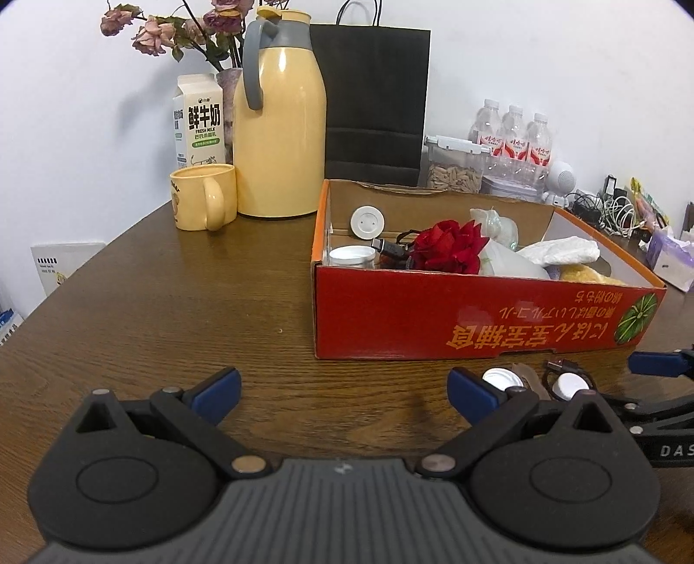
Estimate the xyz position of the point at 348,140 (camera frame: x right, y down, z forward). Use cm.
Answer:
(0.6, -26.0, 52.0)

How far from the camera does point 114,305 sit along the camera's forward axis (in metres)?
0.248

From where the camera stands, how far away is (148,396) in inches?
6.70

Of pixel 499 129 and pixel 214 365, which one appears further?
pixel 499 129

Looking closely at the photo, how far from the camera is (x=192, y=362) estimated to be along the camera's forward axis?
201 mm

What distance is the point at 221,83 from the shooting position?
44.7cm

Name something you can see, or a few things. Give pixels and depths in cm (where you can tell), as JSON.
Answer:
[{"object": "black bag", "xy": [375, 100], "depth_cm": 48.1}, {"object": "jar", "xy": [351, 257]}, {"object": "carton", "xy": [200, 126], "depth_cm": 44.2}, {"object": "table", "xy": [174, 304], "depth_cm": 25.6}, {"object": "mug", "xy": [204, 202], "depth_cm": 37.5}, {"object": "flask", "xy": [280, 130], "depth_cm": 38.3}]

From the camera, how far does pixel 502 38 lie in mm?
476

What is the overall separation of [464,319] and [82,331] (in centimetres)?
30.3

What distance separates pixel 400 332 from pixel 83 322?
10.71 inches

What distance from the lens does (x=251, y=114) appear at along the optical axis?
36.7cm

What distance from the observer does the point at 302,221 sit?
1.430 ft

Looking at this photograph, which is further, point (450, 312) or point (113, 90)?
point (113, 90)

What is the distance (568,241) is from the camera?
0.823 ft

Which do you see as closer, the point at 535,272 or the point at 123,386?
the point at 123,386

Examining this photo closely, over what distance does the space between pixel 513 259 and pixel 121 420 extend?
0.815ft

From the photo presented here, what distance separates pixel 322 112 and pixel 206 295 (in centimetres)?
30.9

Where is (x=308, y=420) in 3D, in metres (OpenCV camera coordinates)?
(-0.020, 0.072, 0.170)
